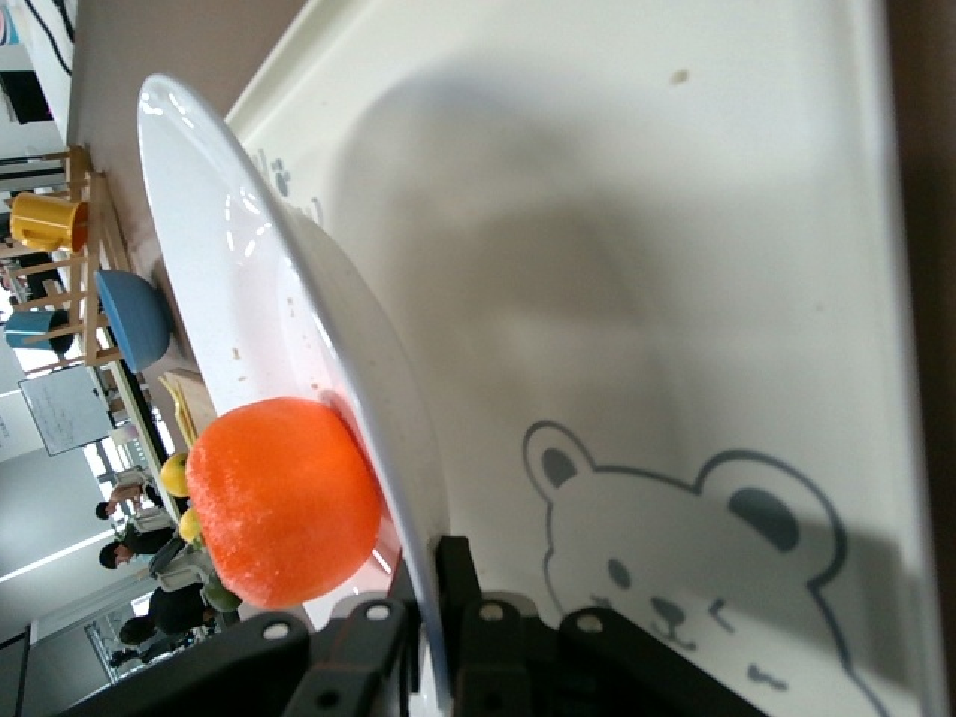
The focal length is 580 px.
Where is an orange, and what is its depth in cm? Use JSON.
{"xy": [284, 489], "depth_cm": 18.3}
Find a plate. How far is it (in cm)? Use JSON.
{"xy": [284, 320], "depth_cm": 22.9}
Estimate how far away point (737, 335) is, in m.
0.125
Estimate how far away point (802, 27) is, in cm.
9.7
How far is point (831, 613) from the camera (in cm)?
12.9
